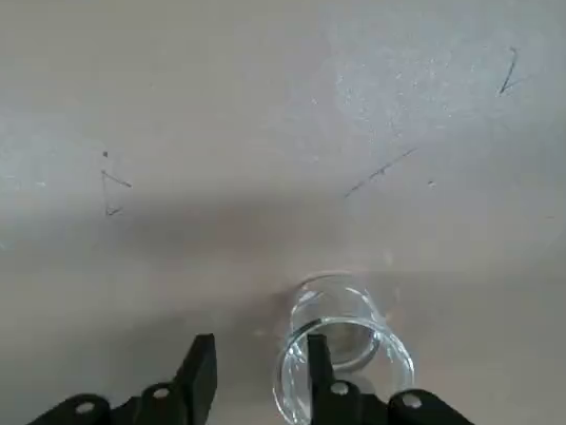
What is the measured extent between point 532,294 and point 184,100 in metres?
0.19

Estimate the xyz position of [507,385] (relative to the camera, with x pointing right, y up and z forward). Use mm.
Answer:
(112, -87, 203)

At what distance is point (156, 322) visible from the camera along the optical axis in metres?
0.21

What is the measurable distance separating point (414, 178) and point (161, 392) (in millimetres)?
141

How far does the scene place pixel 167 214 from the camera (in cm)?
19.9

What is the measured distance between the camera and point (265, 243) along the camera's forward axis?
199 mm

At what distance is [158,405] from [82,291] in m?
0.12

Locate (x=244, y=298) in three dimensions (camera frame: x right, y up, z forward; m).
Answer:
(-0.019, -0.043, 0.203)

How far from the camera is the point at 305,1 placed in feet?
0.60

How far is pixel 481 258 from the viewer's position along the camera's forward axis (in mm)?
195

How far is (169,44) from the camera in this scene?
0.619ft

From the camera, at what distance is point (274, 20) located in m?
0.18

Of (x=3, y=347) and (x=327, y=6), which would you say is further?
(x=3, y=347)

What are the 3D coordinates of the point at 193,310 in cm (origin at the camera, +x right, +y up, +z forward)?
(-4.5, -4.9, 20.5)

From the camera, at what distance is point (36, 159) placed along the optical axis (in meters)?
0.20

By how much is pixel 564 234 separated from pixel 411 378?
0.10 meters

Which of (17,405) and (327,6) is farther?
(17,405)

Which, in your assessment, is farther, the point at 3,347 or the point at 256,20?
the point at 3,347

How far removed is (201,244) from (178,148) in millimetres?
48

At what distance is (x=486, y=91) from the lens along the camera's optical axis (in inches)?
7.29

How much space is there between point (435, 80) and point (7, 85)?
7.96 inches
